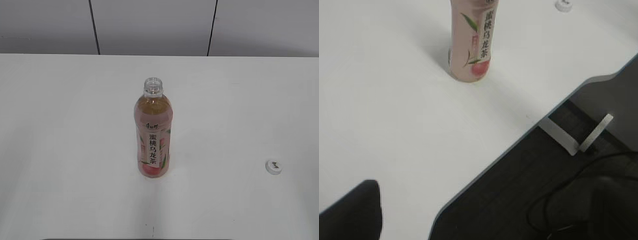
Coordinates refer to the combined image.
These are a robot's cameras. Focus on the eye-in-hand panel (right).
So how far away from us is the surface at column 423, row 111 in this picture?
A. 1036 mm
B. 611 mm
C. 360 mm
C
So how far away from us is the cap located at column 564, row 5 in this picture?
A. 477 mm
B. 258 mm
A
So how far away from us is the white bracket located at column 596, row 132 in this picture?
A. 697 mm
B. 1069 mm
B
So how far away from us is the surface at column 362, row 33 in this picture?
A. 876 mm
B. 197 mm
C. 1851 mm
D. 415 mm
D
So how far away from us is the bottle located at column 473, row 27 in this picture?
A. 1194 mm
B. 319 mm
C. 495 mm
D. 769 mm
B
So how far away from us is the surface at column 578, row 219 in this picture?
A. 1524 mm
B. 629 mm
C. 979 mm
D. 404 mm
C
